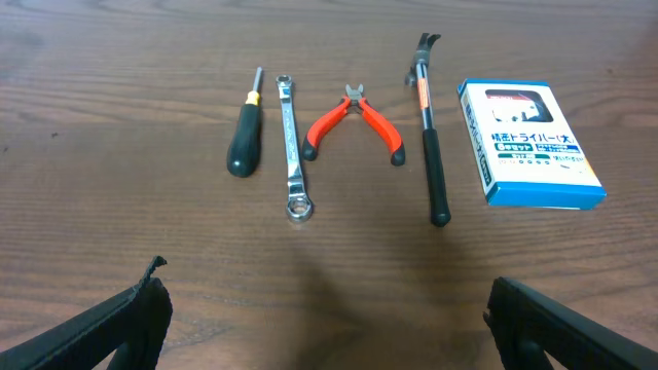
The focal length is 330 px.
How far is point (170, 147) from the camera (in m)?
0.290
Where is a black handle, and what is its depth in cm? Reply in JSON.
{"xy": [439, 211], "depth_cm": 23.9}
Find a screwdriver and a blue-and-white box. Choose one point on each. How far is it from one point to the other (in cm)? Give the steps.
Screwdriver: pixel (243, 155), depth ≈ 26.1 cm
Blue-and-white box: pixel (533, 164), depth ≈ 24.9 cm
Gap across the image ≈ 22.0 cm
Depth gap = 26.1 − 24.9 = 1.2 cm
Distance = √(gap across the image² + depth gap²) = √(22.0² + 1.2²) = 22.0 cm
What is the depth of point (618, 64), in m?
0.370
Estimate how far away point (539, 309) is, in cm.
7.5
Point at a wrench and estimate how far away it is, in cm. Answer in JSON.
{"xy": [300, 206], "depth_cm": 24.8}
